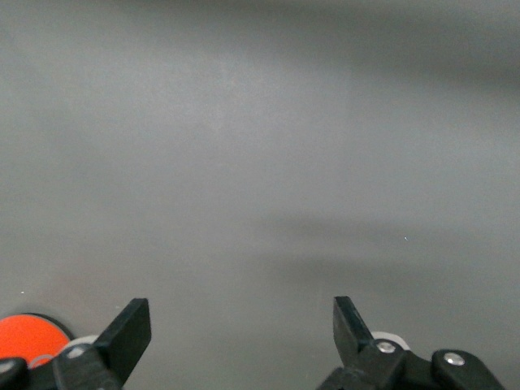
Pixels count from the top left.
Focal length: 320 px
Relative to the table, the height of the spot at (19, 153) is 0.0 cm.
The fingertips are 38.8 cm off the table.
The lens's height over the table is 53.8 cm.
